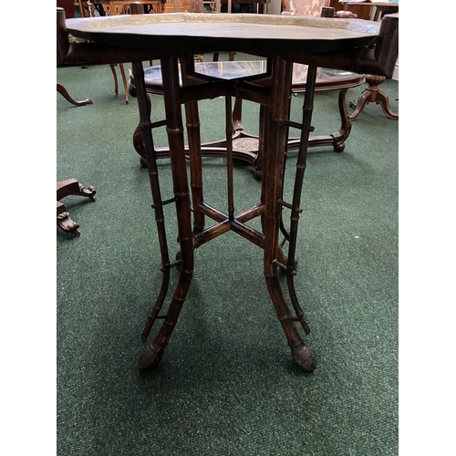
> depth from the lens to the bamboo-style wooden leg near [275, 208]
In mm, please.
1082 mm
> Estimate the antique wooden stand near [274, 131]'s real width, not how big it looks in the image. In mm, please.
602 mm
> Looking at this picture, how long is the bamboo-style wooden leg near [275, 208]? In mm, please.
615 mm
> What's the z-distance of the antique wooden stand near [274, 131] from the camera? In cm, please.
100.8 cm
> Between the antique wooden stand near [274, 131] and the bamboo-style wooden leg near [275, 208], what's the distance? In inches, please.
6.2 in
